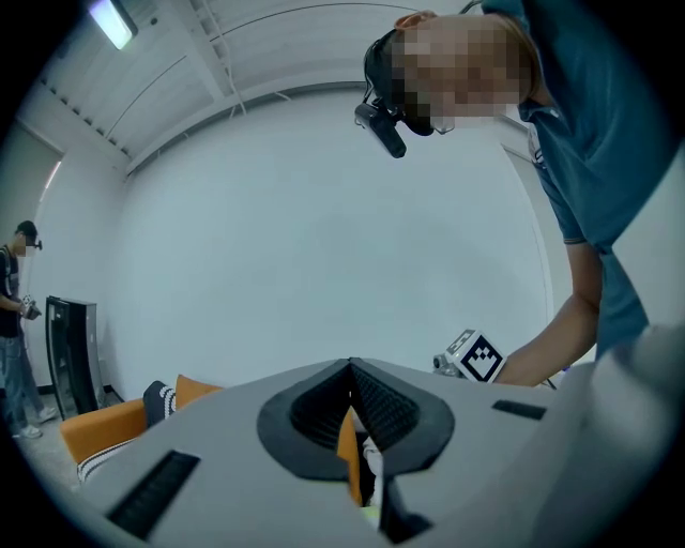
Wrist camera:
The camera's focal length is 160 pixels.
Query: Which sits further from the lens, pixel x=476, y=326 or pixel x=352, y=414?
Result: pixel x=476, y=326
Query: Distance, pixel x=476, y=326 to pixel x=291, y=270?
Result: about 75.0 centimeters
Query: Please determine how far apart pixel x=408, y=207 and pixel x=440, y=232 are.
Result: about 16.7 centimeters
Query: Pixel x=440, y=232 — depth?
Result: about 58.3 centimeters
